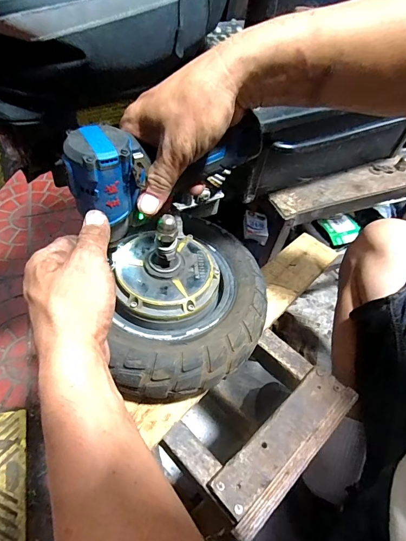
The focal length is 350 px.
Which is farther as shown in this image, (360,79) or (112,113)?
(112,113)

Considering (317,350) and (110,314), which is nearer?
(110,314)

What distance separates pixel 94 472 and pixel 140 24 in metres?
0.348

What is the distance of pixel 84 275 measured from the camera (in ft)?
0.800

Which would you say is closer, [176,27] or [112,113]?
[176,27]

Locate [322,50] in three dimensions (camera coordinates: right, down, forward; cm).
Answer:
(8.5, -15.8, 27.2)

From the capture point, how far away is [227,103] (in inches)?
11.09

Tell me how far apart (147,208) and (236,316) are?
0.152 m

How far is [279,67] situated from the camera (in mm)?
277

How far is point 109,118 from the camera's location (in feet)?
1.295

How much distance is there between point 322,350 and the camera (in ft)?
2.879

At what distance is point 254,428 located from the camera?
26.30 inches

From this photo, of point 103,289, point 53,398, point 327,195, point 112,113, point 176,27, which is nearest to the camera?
point 53,398

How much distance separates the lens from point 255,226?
1.054m

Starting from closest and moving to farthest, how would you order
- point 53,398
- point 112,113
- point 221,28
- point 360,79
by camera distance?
point 53,398 → point 360,79 → point 112,113 → point 221,28

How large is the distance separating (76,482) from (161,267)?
0.240m

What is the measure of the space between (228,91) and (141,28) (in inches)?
4.35

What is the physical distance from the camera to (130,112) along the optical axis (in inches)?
12.07

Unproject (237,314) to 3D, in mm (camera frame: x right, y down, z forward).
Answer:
(36, 50, 382)

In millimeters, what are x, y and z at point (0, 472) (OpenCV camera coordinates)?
(-378, 380, 598)

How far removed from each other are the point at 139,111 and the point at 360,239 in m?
0.439

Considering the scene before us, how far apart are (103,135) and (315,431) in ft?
1.257

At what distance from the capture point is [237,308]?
38.9cm
